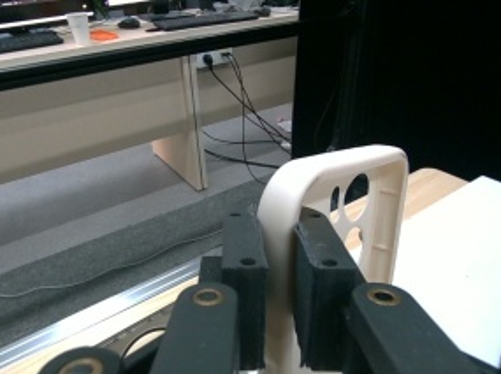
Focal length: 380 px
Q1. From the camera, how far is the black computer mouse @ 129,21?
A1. 161 cm

